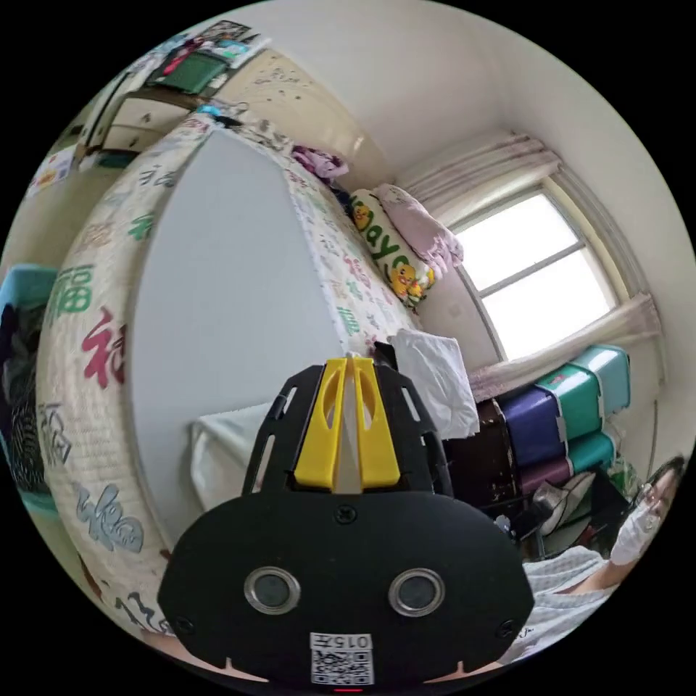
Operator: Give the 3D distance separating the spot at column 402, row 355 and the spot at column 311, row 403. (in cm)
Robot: 53.5
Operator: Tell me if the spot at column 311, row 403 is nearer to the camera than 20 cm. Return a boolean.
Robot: True
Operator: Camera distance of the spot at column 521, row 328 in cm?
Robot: 138.9
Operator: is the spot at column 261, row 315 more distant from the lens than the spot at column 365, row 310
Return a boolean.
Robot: False
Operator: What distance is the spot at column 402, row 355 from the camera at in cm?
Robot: 59.5
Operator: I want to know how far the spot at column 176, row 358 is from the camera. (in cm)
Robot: 19.8
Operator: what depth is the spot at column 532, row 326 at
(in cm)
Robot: 132.7
